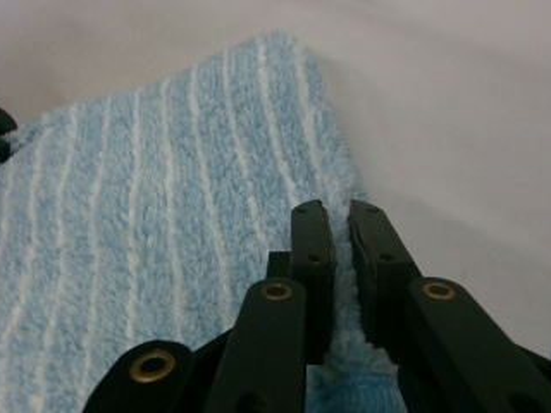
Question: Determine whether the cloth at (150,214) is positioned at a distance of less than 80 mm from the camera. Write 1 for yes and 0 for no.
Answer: 0

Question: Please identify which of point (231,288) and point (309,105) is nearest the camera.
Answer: point (231,288)

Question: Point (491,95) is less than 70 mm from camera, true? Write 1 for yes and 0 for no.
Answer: 0

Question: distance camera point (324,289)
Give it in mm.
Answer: 76 mm

